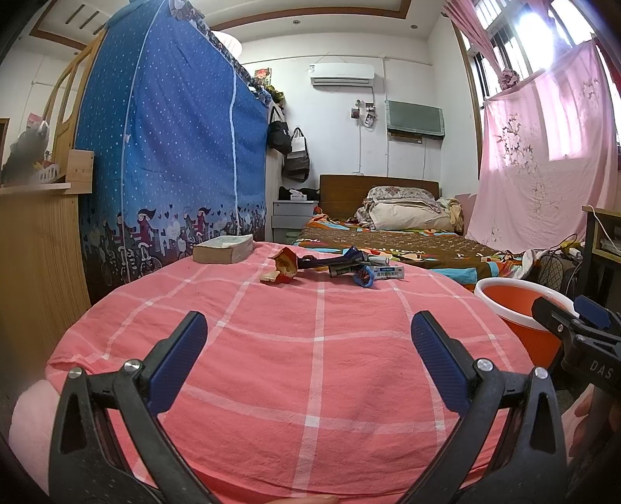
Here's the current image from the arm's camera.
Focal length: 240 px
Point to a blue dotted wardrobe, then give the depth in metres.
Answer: (x=174, y=155), 0.794 metres
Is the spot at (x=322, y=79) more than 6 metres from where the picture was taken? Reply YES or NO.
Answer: NO.
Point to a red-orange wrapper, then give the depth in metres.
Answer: (x=285, y=266), 0.353 metres
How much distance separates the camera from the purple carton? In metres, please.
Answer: I can't spot any purple carton.
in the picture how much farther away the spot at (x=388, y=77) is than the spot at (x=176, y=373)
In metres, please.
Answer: About 2.267 metres.
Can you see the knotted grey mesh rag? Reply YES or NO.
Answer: NO.
